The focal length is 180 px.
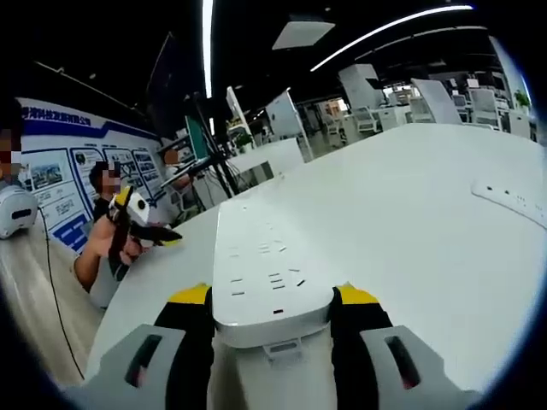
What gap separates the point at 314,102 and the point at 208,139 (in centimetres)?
547.0

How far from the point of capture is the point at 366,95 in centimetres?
464.2

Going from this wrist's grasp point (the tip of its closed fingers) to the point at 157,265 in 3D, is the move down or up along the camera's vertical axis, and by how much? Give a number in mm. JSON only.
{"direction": "down", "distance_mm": 56}

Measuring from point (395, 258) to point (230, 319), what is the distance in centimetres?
13.5

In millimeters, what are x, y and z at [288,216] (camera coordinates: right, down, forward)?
(24, 14, 272)

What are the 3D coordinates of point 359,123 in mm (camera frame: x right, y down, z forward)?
(1746, -1698, 3052)

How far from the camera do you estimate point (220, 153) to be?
966mm

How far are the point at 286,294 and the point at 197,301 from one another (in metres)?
0.05

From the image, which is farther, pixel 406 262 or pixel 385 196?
pixel 385 196

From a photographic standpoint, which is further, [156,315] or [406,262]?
[156,315]

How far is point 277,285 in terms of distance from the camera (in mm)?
96

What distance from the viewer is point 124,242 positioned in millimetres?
262

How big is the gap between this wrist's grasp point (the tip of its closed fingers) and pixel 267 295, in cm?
4.2

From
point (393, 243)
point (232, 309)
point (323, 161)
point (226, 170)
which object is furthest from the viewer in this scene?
point (226, 170)

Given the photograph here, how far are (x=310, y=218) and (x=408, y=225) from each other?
0.13m

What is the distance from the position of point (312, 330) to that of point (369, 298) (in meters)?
0.04

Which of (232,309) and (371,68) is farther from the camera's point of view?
(371,68)

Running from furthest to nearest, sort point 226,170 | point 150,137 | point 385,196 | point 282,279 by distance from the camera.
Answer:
point 150,137 > point 226,170 > point 385,196 > point 282,279

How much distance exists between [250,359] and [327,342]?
0.05 meters

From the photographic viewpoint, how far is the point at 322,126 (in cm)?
538.4

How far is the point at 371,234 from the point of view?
0.16 m

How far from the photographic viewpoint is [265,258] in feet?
0.41

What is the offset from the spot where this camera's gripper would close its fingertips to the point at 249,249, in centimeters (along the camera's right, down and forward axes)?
(-2.9, -2.2, 1.0)

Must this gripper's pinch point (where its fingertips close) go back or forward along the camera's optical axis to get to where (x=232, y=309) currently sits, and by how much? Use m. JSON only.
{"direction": "back", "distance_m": 0.048}

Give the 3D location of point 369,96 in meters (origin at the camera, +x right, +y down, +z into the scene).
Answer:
(3.264, -3.763, 4.573)

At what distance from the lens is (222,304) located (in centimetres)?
8.3

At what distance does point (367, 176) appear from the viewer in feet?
0.95
